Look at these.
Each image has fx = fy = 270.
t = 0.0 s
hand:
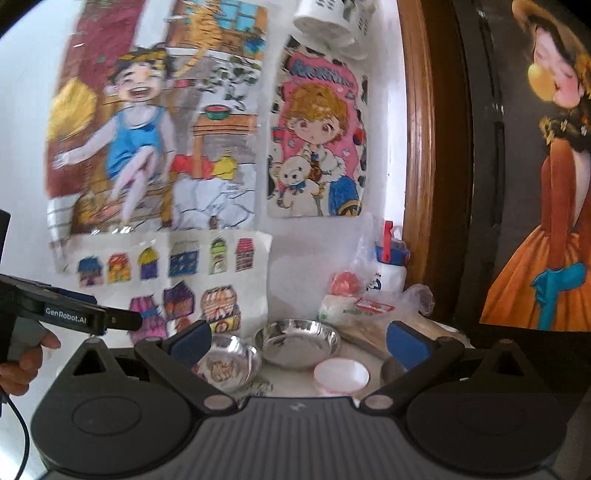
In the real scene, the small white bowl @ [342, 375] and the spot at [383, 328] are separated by 14cm, point to point.
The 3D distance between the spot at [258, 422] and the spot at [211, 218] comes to 43cm.
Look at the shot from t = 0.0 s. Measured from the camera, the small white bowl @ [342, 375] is 41cm away.
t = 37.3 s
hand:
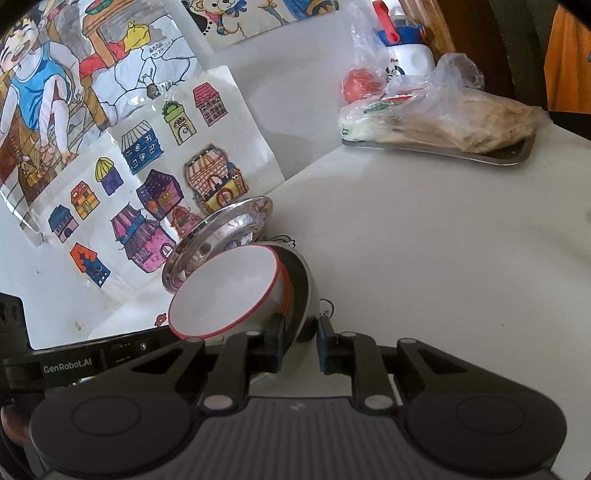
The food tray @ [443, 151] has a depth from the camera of 28cm.
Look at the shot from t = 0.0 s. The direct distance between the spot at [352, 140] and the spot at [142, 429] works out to 63cm.
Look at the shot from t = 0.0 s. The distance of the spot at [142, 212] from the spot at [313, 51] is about 46cm.
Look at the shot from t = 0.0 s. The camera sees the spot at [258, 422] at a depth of 5cm.
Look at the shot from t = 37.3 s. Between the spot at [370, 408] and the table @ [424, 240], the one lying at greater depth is the table @ [424, 240].
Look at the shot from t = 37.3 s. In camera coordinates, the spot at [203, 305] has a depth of 16cm.
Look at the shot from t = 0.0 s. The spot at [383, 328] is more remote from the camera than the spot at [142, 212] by 13cm.
